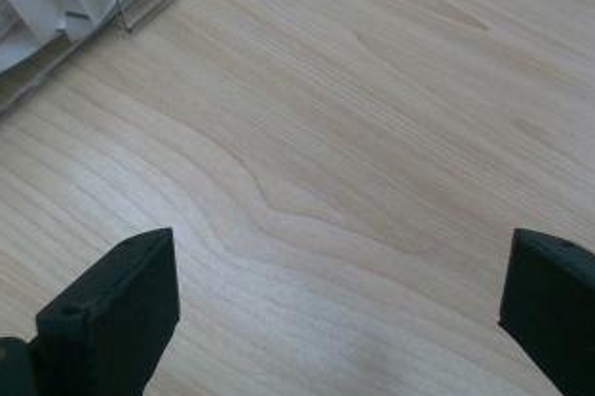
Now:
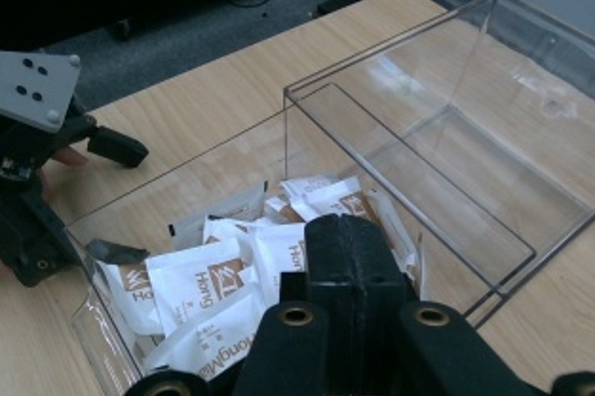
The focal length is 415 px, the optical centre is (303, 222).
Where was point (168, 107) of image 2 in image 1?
out of view
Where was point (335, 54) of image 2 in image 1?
out of view
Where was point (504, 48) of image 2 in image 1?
out of view
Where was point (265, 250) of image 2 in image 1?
out of view
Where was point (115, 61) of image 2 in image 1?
out of view
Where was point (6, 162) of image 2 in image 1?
moved
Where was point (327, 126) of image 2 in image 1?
out of view
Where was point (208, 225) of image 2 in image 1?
out of view
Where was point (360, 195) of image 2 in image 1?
out of view
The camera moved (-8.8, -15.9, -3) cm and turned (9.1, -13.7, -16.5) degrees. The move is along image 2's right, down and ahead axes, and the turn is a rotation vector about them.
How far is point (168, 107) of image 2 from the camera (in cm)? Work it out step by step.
Match in image 1: out of view, so can't triangulate
Estimated depth ~ 37.5 cm
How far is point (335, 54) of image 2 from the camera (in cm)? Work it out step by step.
Match in image 1: out of view, so can't triangulate
Estimated depth ~ 42.4 cm
